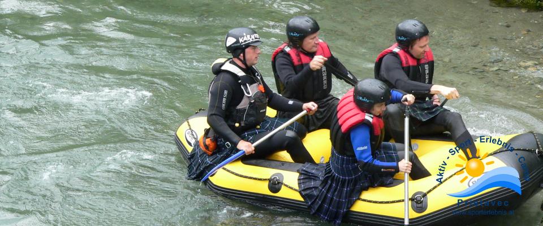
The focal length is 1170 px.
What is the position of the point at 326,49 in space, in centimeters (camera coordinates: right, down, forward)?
(58, -67, 1245)

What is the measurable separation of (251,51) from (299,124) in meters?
1.27

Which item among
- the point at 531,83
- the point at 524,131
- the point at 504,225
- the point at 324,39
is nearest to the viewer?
the point at 504,225

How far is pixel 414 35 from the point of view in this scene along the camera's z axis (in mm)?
11023

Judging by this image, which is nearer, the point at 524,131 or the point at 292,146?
the point at 292,146

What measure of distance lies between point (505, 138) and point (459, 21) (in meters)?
11.5

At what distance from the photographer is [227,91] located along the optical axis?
10945 mm

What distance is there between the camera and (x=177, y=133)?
1328cm

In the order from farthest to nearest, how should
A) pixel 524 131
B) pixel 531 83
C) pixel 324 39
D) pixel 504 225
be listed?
pixel 324 39 > pixel 531 83 > pixel 524 131 > pixel 504 225

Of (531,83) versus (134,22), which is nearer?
(531,83)

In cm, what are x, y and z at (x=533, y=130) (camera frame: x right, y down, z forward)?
(328, 22, 1470)

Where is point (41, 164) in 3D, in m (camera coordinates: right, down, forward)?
(-2.59, 0.58, 13.20)

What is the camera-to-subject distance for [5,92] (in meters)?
16.5

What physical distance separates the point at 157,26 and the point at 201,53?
103 inches

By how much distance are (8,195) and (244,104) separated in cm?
271

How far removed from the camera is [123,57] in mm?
18891

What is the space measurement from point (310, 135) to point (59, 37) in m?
9.25

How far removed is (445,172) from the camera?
1023cm

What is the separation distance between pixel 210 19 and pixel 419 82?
36.8 ft

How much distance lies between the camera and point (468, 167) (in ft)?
33.3

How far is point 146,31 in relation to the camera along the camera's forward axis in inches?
833

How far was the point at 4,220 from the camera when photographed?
11.4 metres

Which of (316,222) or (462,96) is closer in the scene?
(316,222)
